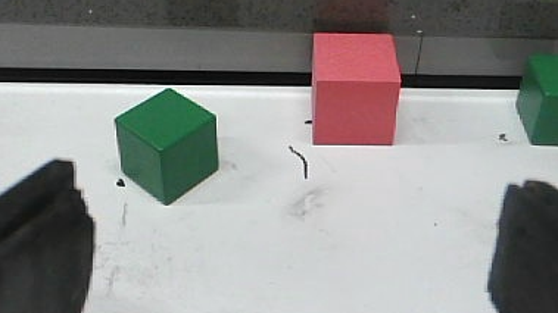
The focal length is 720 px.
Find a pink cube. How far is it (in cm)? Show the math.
Pixel: (355, 69)
Opposite edges: (356, 34), (356, 143)
Span in pixels = 143 − 34 = 109 px
True span ≈ 8.1 cm
Distance from the camera = focal length × true span ÷ span in pixels = 720 × 8.1 ÷ 109 = 53.5 cm
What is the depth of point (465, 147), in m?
0.53
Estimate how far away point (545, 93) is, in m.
0.51
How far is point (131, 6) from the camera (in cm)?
54.4
